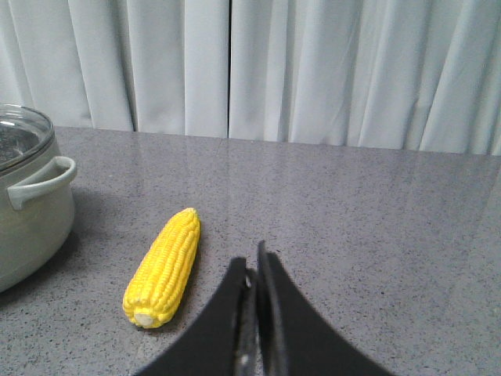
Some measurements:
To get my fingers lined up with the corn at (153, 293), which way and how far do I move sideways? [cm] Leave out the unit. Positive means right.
-9.0

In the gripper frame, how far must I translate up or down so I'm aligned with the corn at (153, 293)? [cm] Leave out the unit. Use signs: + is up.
-14.9

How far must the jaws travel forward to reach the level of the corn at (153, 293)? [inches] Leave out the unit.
7.6

